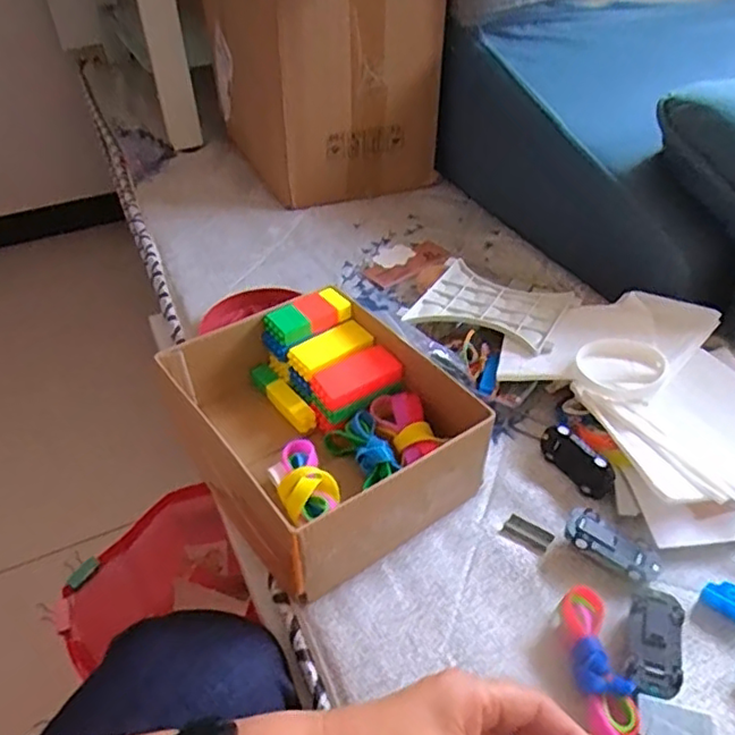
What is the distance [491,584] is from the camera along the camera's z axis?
0.45 m

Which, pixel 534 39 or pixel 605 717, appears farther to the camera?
pixel 534 39

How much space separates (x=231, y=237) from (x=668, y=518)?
577 mm

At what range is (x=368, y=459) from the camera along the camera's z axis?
1.616 ft

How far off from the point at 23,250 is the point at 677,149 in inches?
63.36

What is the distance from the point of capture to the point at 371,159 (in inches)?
34.50

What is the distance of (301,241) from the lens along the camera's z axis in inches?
31.73

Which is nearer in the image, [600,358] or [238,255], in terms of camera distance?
[600,358]

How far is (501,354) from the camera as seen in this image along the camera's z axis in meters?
0.59

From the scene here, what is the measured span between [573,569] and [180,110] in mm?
885

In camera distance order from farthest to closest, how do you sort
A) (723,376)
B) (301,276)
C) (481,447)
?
(301,276) > (723,376) > (481,447)

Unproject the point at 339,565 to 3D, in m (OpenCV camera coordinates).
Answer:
(-0.018, 0.131, 0.440)

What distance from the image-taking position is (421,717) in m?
0.32

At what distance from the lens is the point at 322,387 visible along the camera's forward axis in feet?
1.69

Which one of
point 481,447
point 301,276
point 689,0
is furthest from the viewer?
point 689,0

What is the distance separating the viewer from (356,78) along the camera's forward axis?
0.79 m

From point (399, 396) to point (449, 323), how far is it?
16.4 centimetres

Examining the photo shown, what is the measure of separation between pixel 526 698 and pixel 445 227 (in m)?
0.60

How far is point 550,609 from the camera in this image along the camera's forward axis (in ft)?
1.43

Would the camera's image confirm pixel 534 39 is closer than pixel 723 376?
No

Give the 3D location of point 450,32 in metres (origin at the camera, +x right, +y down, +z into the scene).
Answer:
(0.104, -0.419, 0.827)

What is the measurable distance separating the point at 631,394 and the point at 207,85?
81.3 cm

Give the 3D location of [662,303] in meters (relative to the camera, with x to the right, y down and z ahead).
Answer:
(0.266, -0.058, 0.596)
